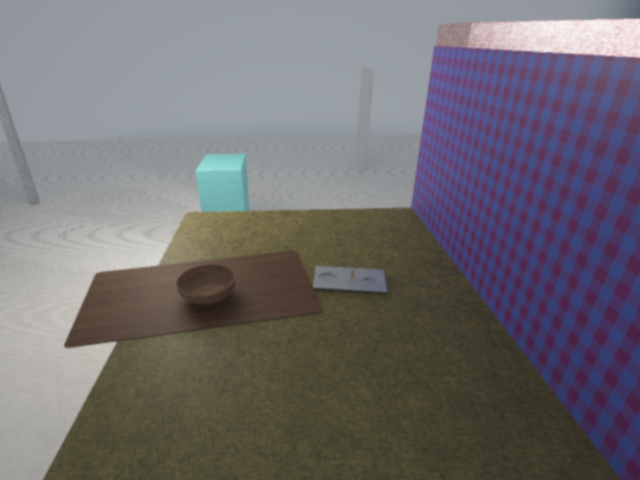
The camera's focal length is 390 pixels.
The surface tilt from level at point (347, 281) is 1 degree.
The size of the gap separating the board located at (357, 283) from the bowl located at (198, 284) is 20.2 centimetres.
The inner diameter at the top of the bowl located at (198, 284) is 14.6 centimetres.
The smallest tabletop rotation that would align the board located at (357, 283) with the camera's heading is 88 degrees.
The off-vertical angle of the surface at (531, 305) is 0 degrees.
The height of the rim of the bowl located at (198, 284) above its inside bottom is 4.3 centimetres.
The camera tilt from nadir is 63 degrees.
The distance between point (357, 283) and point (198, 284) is 42.5 centimetres.
